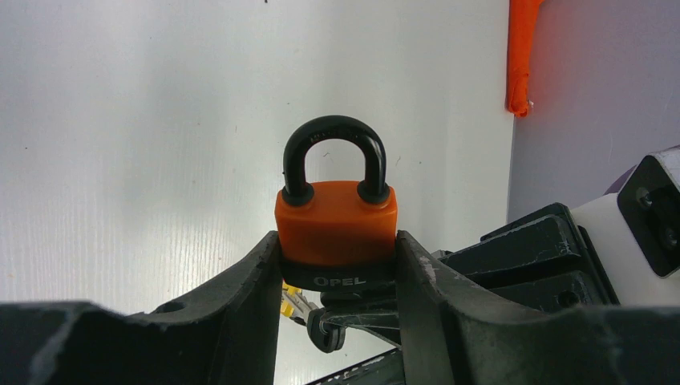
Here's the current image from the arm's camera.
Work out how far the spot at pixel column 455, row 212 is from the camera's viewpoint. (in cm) Approximately 64.8 centimeters.
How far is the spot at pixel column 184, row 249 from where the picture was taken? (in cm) Depth: 34.7 centimeters.
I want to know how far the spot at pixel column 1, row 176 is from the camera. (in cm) The spot at pixel column 1, row 176 sits about 25.9 centimeters away.
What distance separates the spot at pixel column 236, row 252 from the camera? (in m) I'd say 0.382 meters.
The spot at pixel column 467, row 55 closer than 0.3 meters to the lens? No
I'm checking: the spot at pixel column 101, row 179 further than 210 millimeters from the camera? Yes
